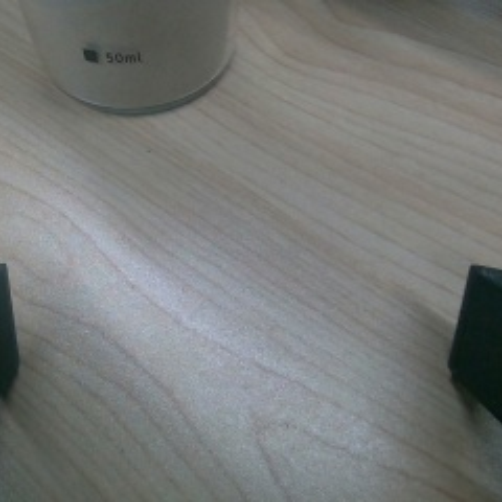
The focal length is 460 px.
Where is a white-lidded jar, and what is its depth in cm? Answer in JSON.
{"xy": [134, 55], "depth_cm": 11.1}
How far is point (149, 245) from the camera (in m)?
0.108
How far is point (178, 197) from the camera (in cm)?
11.5
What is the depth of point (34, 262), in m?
0.106
